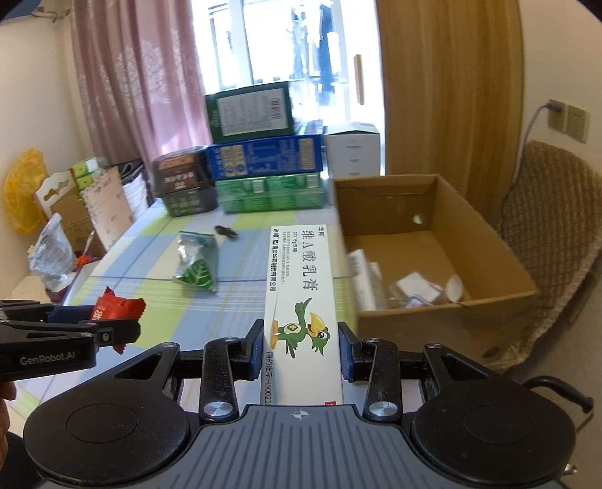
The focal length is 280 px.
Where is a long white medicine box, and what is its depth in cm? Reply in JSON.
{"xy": [298, 301], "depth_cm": 13.9}
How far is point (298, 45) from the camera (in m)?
1.593
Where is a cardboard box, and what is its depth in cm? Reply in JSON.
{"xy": [425, 320], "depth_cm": 24.4}
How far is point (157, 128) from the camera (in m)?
1.462
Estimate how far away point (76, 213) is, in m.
1.025
